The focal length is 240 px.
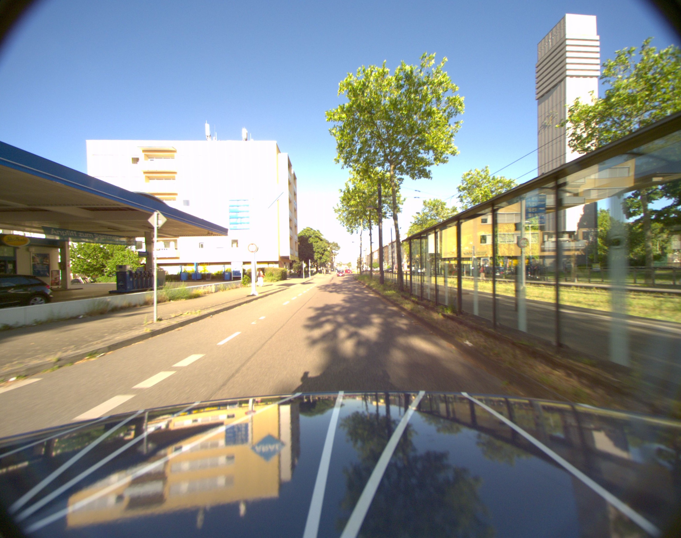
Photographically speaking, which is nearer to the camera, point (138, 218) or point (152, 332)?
point (152, 332)

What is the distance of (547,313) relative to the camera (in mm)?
6236

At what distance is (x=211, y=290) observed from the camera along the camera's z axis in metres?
15.8

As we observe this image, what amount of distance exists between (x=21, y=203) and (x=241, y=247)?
24.0 metres

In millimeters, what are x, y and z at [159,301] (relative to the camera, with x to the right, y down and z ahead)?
(-8397, 1394, 11029)

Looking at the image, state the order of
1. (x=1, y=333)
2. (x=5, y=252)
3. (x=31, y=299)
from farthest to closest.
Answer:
1. (x=5, y=252)
2. (x=31, y=299)
3. (x=1, y=333)

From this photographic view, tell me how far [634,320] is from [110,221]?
23379 mm

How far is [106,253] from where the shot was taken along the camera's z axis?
2930 cm

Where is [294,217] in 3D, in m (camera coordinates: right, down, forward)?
(-8.23, -9.37, 41.57)

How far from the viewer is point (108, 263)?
3227cm

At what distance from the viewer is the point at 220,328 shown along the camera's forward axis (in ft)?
23.6

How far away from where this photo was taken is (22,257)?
644 inches

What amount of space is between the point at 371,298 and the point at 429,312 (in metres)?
6.08

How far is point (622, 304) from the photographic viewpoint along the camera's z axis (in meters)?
2.42

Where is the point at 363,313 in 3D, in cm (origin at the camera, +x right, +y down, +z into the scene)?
(79, 152, 878)

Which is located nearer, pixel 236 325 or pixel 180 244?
pixel 236 325

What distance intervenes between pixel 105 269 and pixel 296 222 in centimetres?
2790

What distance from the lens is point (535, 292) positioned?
12704mm

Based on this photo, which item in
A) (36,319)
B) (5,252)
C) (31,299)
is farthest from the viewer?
(5,252)

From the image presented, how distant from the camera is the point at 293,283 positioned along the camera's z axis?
2885 centimetres

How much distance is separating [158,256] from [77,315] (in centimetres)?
3039

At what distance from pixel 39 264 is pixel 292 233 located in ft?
86.9

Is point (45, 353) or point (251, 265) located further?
point (251, 265)
